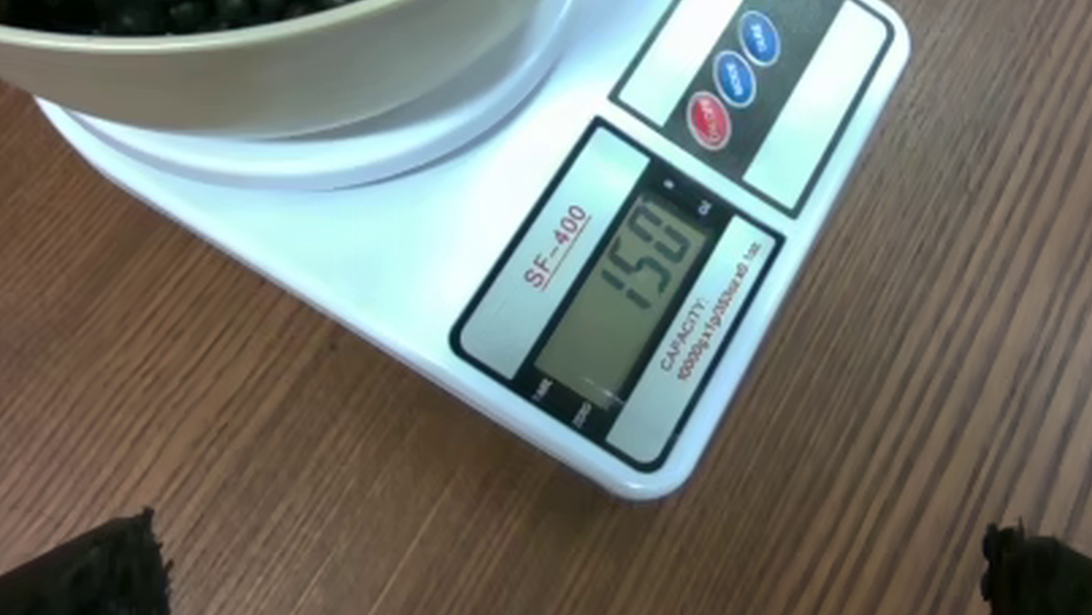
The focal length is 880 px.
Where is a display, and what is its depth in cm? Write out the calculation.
Pixel: (589, 353)
Endpoints: (572, 386), (676, 211)
Apparent span = √((676 - 572)² + (386 - 211)²) = 204 px
Physical span ≈ 5.0 cm
Distance = focal length × physical span / apparent span = 880 × 5.0 / 204 = 21.6 cm
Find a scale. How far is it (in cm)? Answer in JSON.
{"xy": [548, 231], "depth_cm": 20.8}
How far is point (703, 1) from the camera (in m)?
0.232
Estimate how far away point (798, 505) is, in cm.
21.5
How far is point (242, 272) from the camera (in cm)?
22.1
